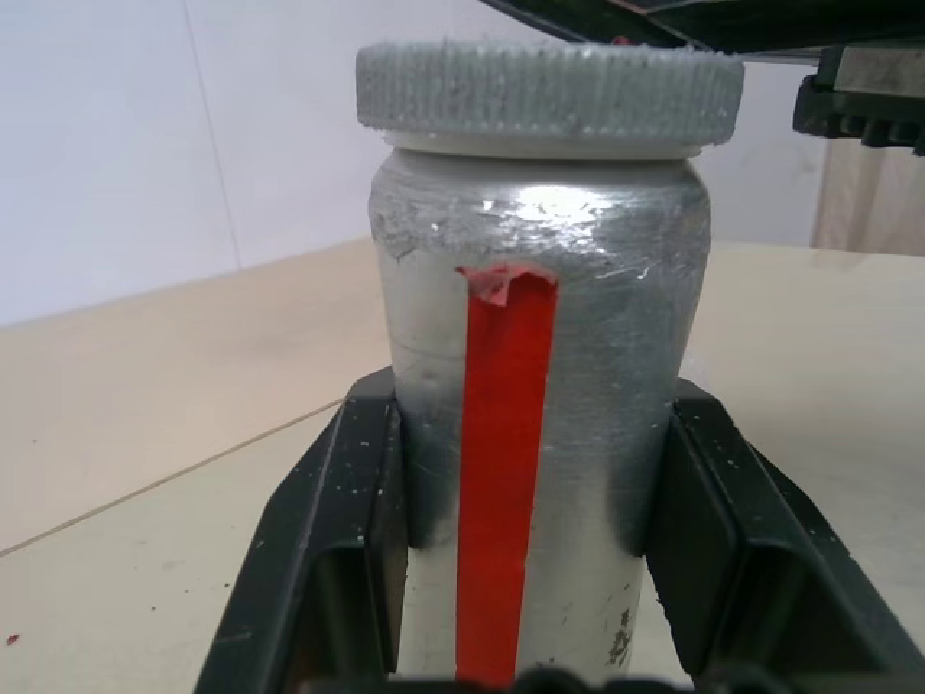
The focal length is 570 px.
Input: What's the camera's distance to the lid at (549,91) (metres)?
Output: 0.056 metres
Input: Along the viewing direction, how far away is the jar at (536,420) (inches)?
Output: 2.5 inches
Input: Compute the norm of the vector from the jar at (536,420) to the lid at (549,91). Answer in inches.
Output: 1.4 inches
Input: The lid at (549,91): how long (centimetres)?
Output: 4.2 centimetres
